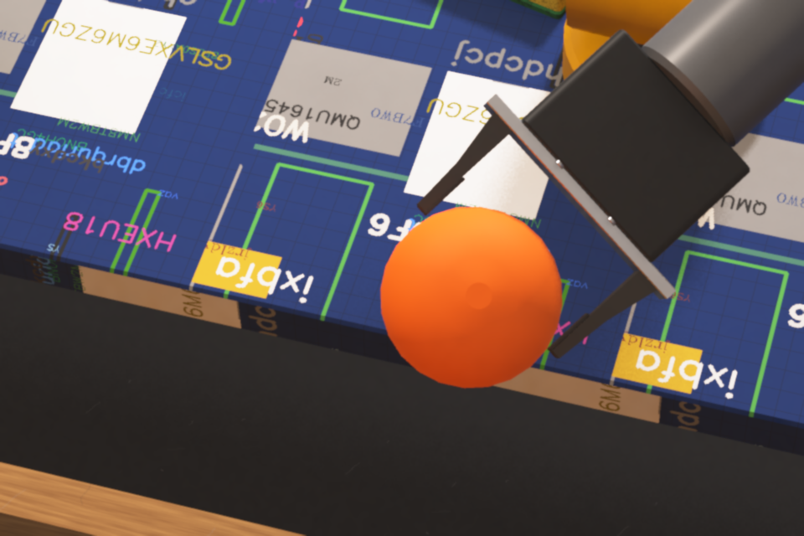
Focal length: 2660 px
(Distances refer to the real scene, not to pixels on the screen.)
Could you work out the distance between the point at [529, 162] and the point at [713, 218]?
Close to 11 cm.
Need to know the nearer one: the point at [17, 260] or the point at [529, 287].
Going with the point at [529, 287].
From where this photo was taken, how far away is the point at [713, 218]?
That's 152 cm.
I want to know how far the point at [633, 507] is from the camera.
I'd say 223 cm.
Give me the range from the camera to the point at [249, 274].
Roughly 150 cm.
